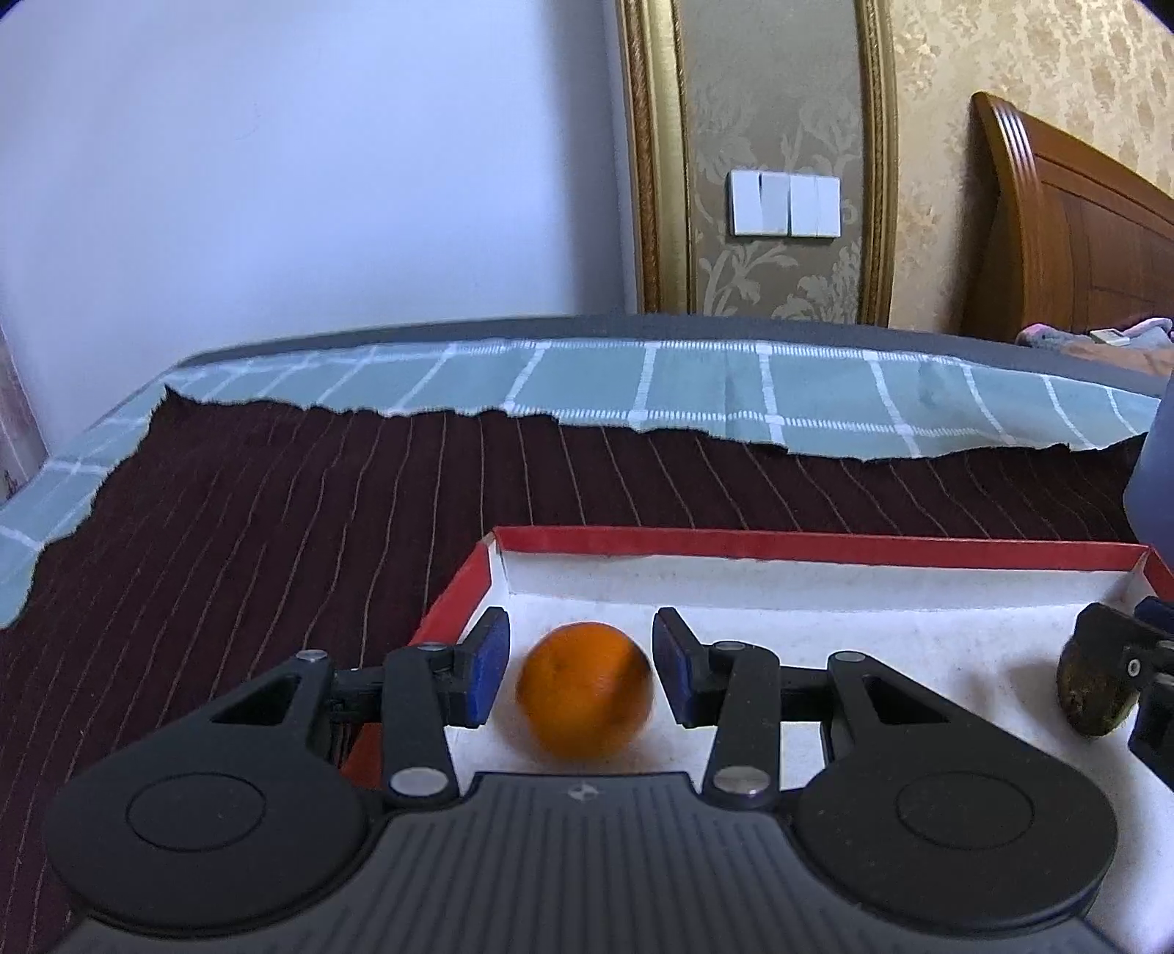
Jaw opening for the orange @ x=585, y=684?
Edge to edge, the orange @ x=585, y=684 spans 1.4 inches.
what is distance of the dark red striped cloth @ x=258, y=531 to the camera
The image puts the dark red striped cloth @ x=258, y=531 at a depth of 10.7 inches.
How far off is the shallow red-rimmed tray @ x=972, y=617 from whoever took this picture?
Looking through the camera, the shallow red-rimmed tray @ x=972, y=617 is about 7.2 inches away.
